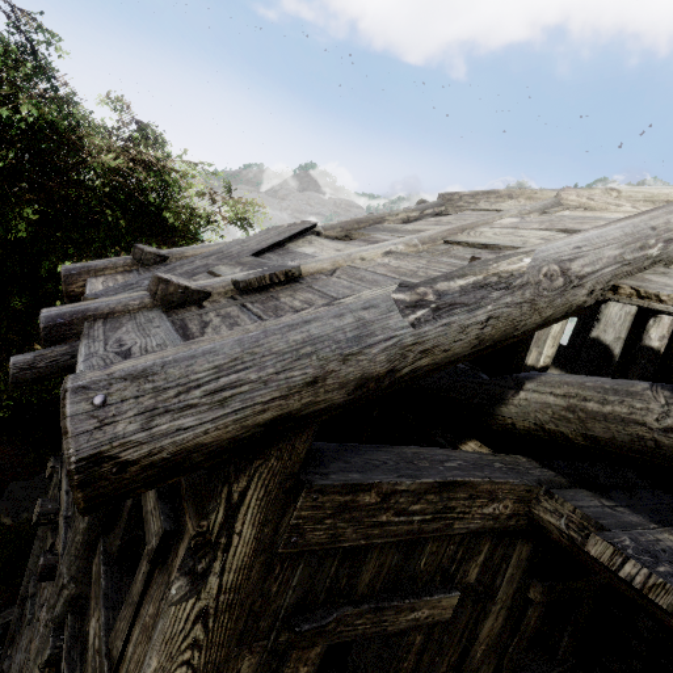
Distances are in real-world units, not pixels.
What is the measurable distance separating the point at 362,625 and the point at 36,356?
9.26 feet

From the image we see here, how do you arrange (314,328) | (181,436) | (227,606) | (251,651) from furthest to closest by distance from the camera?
1. (251,651)
2. (227,606)
3. (314,328)
4. (181,436)

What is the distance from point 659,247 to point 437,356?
2048 millimetres

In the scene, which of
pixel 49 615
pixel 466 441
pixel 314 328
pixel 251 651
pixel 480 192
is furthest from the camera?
pixel 480 192

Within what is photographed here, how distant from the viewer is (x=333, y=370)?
1871 mm

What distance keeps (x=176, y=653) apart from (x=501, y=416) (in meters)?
2.70

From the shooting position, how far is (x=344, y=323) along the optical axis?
1.98m

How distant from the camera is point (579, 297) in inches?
103

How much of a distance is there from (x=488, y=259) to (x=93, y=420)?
228 centimetres

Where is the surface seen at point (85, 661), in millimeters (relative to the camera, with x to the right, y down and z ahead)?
(-2113, 2733, 3581)

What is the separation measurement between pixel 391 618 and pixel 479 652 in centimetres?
134

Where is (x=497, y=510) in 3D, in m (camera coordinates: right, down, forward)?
(1.13, 1.22, 3.00)

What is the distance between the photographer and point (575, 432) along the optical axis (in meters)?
3.00

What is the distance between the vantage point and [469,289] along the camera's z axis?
2.39 meters

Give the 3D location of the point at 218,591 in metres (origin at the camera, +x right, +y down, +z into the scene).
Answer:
(-0.57, 1.23, 2.06)

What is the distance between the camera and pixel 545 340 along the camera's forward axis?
34.9ft

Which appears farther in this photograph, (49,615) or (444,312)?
(49,615)

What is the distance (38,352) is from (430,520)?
2.91 meters

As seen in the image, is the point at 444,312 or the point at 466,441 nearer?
the point at 444,312

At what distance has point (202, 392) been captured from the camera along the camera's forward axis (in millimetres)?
1663

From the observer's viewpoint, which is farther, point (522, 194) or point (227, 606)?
point (522, 194)

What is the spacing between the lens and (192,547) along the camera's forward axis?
2.25 m

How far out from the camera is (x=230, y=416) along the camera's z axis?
66.4 inches
